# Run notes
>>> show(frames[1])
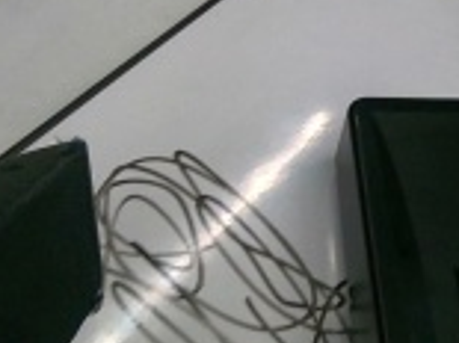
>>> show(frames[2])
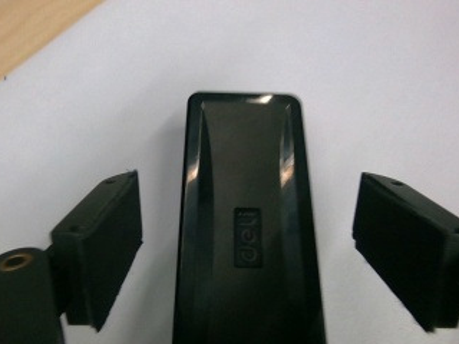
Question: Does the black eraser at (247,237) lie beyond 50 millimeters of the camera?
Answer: yes

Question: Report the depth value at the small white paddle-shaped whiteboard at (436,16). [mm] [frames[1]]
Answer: 234 millimeters

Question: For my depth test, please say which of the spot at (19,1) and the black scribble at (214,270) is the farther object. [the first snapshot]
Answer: the spot at (19,1)

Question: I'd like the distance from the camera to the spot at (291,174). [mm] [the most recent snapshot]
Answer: 120 millimeters

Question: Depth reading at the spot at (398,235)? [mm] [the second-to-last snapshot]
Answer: 146 millimeters

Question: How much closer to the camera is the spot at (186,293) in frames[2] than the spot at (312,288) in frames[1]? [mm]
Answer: 69 millimeters

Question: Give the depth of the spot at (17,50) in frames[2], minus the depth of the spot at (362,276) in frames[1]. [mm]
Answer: 41 millimeters

